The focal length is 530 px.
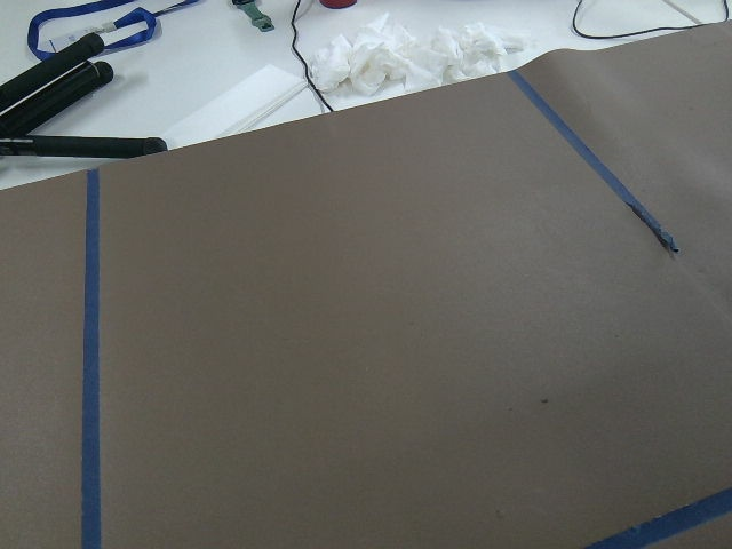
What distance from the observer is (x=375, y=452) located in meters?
0.302

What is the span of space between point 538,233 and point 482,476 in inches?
7.37

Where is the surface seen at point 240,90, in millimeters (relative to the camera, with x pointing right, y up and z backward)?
(-167, 248, -706)

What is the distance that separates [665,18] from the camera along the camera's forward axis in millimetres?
763

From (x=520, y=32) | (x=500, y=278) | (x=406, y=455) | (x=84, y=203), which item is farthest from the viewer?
(x=520, y=32)

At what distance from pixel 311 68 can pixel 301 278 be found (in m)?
0.438

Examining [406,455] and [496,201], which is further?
[496,201]

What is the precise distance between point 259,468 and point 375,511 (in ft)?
0.229

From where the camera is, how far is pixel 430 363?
1.099ft

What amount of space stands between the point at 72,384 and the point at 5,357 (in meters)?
0.058

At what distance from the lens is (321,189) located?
0.437 metres

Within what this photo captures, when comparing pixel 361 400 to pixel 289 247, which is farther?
pixel 289 247

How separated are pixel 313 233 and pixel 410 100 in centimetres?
18.6

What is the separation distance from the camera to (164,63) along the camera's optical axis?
0.764 meters

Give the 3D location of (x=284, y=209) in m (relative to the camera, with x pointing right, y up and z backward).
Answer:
(-0.066, 0.054, -0.425)

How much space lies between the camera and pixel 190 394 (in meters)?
0.331

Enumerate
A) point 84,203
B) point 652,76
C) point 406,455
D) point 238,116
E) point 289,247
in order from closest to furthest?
point 406,455
point 289,247
point 84,203
point 652,76
point 238,116

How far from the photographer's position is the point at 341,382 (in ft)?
1.082

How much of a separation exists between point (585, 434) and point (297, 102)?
0.540 m

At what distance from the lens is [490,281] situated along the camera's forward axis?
0.371 m

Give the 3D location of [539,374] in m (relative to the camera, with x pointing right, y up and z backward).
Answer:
(0.106, -0.060, -0.326)

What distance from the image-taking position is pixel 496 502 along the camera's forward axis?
28.3cm

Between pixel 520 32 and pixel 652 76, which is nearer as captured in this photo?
pixel 652 76
